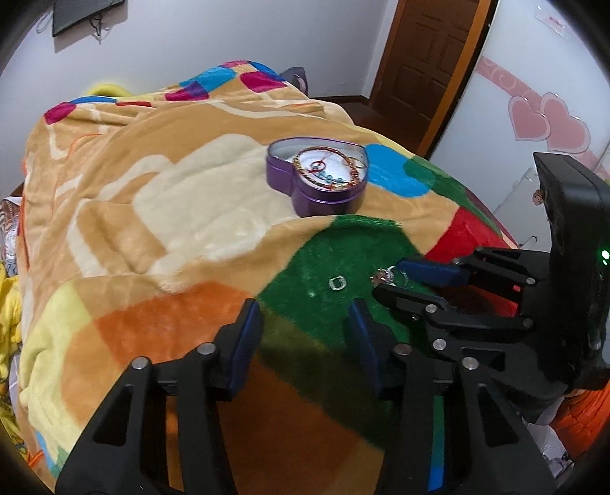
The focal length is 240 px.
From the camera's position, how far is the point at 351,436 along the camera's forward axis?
8.9cm

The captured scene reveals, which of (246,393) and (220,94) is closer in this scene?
(246,393)

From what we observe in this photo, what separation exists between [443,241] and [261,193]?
175 mm

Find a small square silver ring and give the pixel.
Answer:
(337, 283)

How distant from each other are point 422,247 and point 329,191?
94mm

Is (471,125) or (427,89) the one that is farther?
(427,89)

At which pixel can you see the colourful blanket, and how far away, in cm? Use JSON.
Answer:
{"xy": [179, 213], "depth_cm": 18.1}

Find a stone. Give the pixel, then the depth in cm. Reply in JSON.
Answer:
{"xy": [387, 276], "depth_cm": 16.1}

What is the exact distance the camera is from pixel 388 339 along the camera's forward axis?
8.5cm

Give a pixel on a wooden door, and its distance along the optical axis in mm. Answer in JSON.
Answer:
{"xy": [431, 65], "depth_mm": 1165}

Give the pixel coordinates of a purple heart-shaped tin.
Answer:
(318, 179)

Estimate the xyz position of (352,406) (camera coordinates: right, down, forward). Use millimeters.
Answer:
(25, 86, 102)

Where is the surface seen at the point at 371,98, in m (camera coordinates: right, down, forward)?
(0.610, -1.365, 1.797)

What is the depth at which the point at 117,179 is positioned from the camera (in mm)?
187

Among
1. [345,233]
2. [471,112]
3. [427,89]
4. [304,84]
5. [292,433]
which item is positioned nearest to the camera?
[292,433]

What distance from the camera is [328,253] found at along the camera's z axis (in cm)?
17.2

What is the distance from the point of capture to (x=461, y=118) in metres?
0.818

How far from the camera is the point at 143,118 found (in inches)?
8.83

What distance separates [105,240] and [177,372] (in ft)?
0.529

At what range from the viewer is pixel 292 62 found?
1243 millimetres

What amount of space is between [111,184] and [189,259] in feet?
0.499

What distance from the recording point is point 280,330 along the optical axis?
0.130 m
